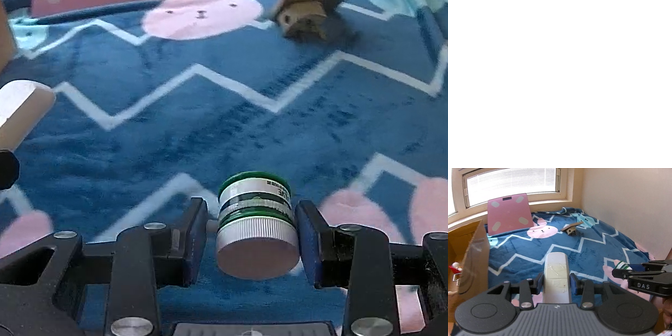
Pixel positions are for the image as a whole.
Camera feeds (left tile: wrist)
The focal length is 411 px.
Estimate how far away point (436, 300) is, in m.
0.07
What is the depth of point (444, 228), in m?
0.25
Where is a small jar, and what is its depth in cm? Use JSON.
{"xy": [257, 229], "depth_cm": 12.1}
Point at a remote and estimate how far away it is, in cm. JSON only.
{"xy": [4, 117], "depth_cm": 18.1}
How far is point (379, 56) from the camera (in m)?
0.41
